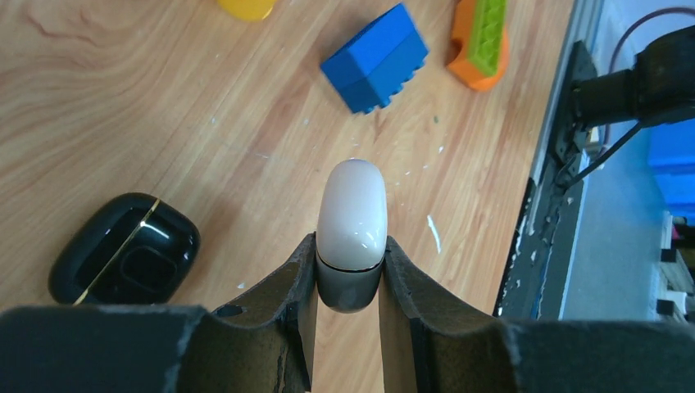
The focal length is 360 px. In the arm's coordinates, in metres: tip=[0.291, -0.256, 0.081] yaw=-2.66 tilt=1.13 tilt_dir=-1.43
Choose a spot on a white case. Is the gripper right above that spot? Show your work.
White case: pixel (352, 214)
Going straight down, the gripper lands at: (280, 241)
Error right in the picture ≈ -0.022 m, ignoring height (the point only appears right of the landing spot because of the viewpoint)
Error up in the picture ≈ 0.007 m
Picture right, in the arm's axes = (cos(yaw), sin(yaw)) = (cos(-2.66), sin(-2.66)) = (-0.886, -0.463)
Picture up, in the arm's axes = (-sin(yaw), cos(yaw)) = (0.463, -0.886)
Move = error right × picture right + error up × picture up = -0.022 × (-0.886, -0.463) + 0.007 × (0.463, -0.886) = (0.023, 0.004) m
Goal = tip + move = (0.291, -0.256) + (0.023, 0.004) = (0.314, -0.252) m
Length of the move = √(0.023² + 0.004²) = 0.023 m
Lined up (within 0.02 m)? 0.023 ≥ 0.02, so no
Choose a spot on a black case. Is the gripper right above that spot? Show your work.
Black case: pixel (124, 248)
Going straight down, the gripper lands at: (280, 241)
Error right in the picture ≈ -0.078 m
Error up in the picture ≈ -0.004 m
Picture right, in the arm's axes = (cos(yaw), sin(yaw)) = (cos(-2.66), sin(-2.66)) = (-0.886, -0.463)
Picture up, in the arm's axes = (-sin(yaw), cos(yaw)) = (0.463, -0.886)
Move = error right × picture right + error up × picture up = -0.078 × (-0.886, -0.463) + (-0.004) × (0.463, -0.886) = (0.067, 0.040) m
Goal = tip + move = (0.291, -0.256) + (0.067, 0.040) = (0.358, -0.216) m
Length of the move = √(0.067² + 0.040²) = 0.078 m
Lined up (within 0.02 m)? 0.078 ≥ 0.02, so no
